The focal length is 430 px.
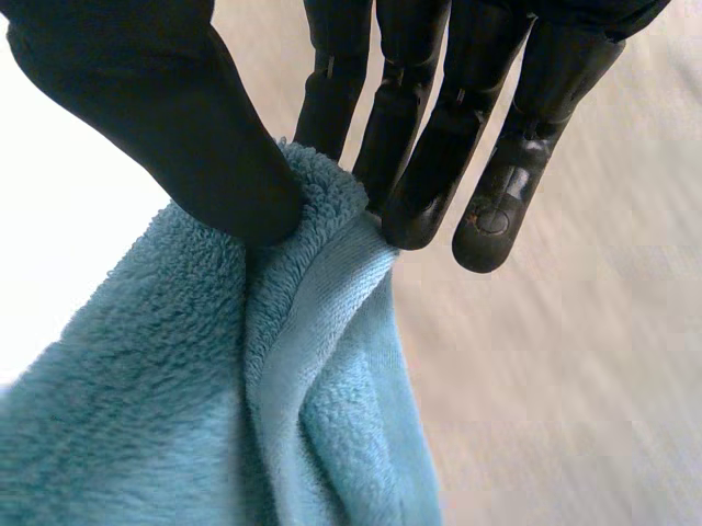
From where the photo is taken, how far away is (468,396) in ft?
1.810

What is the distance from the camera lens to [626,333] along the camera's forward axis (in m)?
0.508

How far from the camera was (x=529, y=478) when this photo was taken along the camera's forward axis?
546mm

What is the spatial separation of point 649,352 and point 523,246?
0.629ft

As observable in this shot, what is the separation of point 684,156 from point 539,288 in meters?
0.214

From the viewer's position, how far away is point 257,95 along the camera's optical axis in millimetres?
571

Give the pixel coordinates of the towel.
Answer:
(221, 416)

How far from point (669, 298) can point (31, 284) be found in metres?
0.683

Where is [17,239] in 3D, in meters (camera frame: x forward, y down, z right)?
(0.409, -0.019, -0.316)

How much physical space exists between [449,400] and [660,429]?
247mm

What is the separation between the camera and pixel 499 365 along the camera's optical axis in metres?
0.540

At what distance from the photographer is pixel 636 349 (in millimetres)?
507

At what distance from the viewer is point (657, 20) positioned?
46.9 centimetres

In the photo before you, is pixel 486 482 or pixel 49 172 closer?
pixel 49 172

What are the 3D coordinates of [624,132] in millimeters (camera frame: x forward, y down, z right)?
(487, -145, 316)

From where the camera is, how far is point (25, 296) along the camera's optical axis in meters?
0.412
